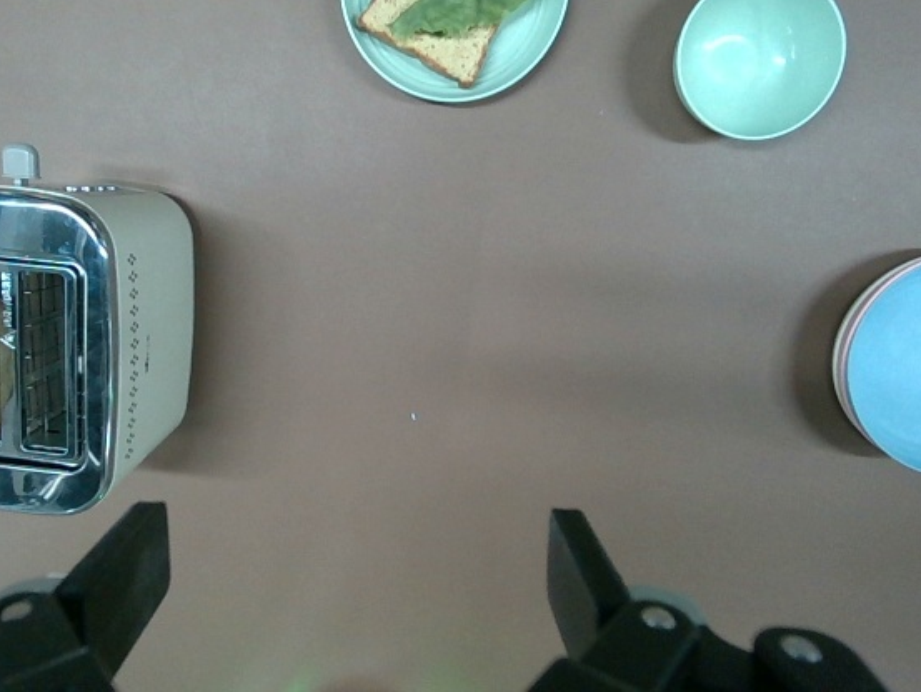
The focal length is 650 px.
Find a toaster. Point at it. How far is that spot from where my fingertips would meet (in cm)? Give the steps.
Where the fingertips would meet: pixel (359, 543), depth ≈ 16.4 cm
Toaster: pixel (85, 265), depth ≈ 45.8 cm
Ahead = object depth - fingertip depth = 45.8 - 16.4 = 29.4 cm
Right of the fingertips ≈ -21.4 cm
Down from the fingertips ≈ -8.6 cm
Straight-line distance = √(ahead² + right² + down²) = √(29.4² + (-21.4)² + (-8.6)²) = 37.4 cm
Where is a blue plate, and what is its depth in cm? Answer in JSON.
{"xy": [525, 34], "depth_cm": 57.0}
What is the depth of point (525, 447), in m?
0.649
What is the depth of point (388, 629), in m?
0.693
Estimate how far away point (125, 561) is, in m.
0.128
